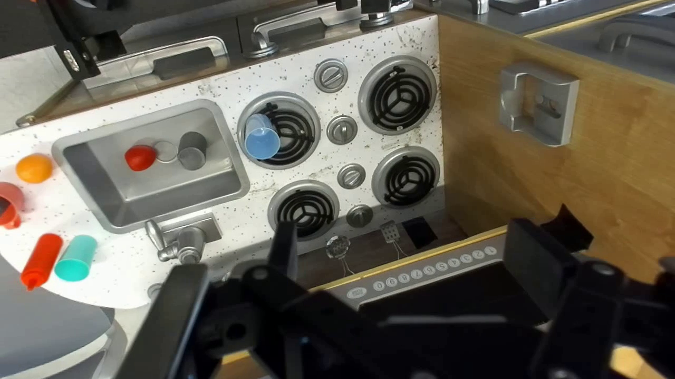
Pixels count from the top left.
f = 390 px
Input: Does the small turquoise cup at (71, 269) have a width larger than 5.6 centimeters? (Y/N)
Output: N
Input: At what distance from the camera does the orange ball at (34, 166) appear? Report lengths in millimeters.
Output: 533 millimeters
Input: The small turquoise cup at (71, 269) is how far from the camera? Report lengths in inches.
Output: 23.2 inches
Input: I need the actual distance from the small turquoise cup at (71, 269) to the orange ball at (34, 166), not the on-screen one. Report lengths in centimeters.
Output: 16.4 centimeters
